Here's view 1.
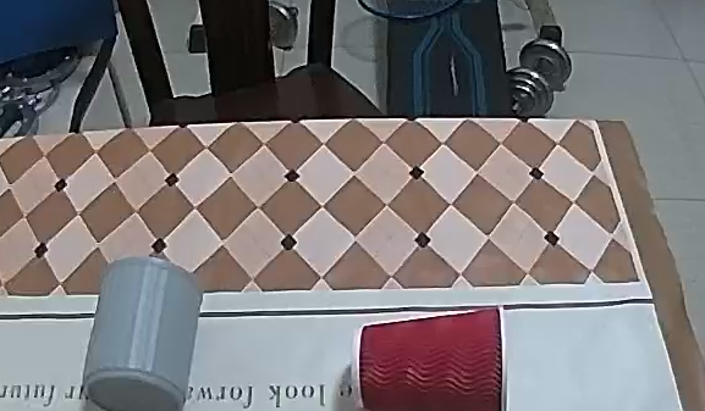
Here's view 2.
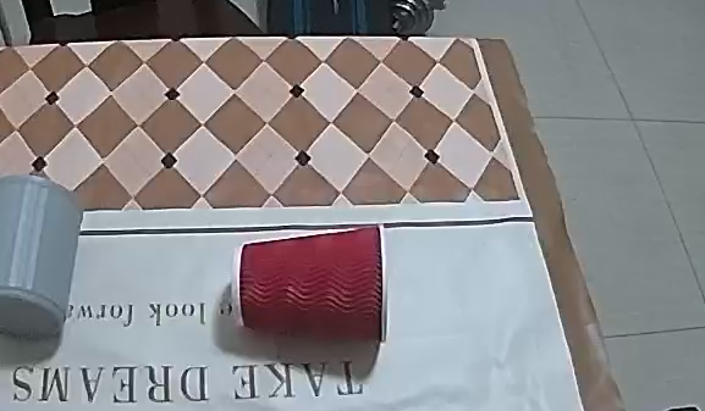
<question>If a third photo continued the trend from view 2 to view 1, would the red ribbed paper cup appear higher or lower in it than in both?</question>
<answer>lower</answer>
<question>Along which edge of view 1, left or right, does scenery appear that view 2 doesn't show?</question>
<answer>left</answer>
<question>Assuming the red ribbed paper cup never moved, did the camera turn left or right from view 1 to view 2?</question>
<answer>right</answer>
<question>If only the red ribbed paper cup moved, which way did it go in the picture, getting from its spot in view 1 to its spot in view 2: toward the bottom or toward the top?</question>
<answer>toward the top</answer>
